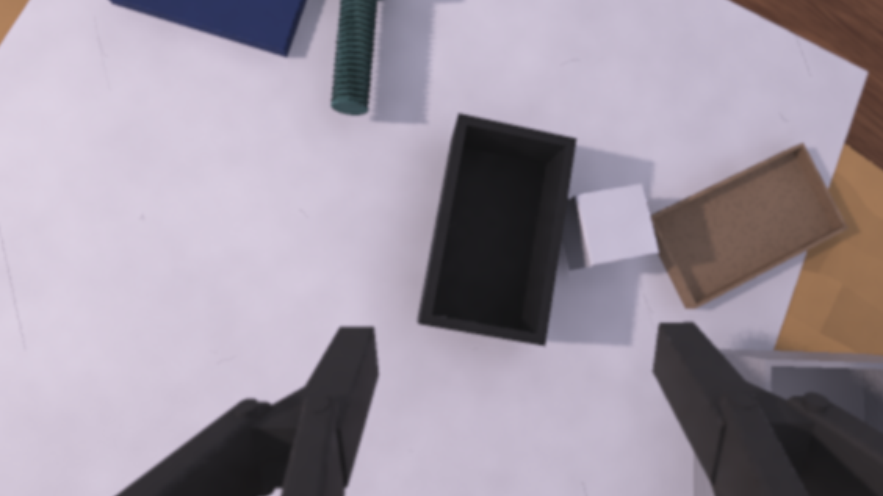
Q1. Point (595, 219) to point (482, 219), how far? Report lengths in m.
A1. ~0.061 metres

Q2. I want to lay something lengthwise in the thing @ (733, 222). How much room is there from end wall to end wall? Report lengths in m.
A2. ~0.104 metres

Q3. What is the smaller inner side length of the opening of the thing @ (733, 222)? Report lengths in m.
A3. ~0.053 metres

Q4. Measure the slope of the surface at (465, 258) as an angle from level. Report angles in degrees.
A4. ~0 degrees

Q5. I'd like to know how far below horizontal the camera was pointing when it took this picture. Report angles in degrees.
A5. ~83 degrees

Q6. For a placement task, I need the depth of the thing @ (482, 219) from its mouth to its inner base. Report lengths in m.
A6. ~0.036 metres

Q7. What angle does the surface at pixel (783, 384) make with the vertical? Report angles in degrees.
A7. ~90 degrees

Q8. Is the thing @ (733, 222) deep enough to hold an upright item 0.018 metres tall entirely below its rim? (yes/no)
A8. no

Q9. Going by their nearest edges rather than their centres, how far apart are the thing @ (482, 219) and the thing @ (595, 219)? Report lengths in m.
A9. ~0.005 metres

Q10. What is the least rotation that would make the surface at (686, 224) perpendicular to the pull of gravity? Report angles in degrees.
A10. ~0 degrees

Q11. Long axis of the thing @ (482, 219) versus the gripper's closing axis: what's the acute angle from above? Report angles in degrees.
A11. ~79 degrees

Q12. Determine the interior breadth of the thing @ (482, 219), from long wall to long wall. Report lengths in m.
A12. ~0.050 metres

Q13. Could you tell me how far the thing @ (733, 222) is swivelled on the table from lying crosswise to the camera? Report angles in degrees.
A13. ~25 degrees

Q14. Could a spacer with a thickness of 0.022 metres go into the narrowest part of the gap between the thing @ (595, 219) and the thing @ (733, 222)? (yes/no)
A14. no

